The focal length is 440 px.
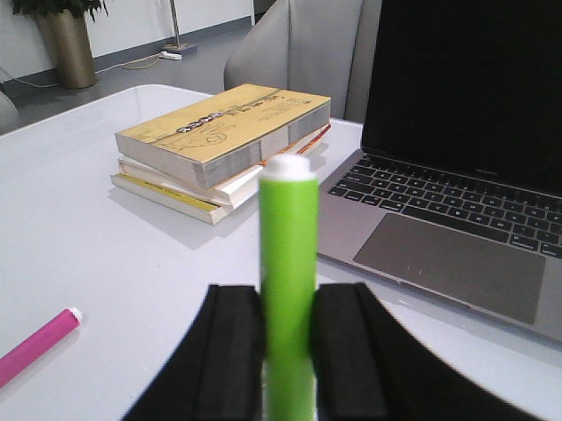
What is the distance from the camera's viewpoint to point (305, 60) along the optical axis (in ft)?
3.023

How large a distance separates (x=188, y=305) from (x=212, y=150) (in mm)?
154

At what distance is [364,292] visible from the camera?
107 mm

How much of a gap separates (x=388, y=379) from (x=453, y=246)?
332mm

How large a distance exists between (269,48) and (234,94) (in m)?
0.375

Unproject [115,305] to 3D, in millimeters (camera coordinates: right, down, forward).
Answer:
(-132, 75, 352)

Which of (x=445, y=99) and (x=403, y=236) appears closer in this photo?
(x=403, y=236)

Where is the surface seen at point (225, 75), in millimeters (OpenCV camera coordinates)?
(-115, -281, 901)

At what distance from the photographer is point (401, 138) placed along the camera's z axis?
520 mm

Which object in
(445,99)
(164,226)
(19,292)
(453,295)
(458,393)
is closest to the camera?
(458,393)

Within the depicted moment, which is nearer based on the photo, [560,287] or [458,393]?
[458,393]

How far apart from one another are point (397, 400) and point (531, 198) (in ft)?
1.439

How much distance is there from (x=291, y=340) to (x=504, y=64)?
1.428 feet

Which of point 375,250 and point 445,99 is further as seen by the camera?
point 445,99

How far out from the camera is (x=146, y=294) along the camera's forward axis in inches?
14.20

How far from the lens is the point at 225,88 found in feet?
2.993

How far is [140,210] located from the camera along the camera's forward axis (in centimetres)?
46.5

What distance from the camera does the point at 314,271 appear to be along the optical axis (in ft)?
0.352

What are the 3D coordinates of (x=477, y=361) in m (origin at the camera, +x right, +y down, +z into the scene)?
(0.131, 0.101, 0.298)

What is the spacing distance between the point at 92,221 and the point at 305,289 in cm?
39.9

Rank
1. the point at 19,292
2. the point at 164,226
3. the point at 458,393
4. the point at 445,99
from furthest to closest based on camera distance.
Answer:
the point at 445,99
the point at 164,226
the point at 19,292
the point at 458,393

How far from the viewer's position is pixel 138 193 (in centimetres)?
48.6

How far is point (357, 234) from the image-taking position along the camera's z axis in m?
0.403
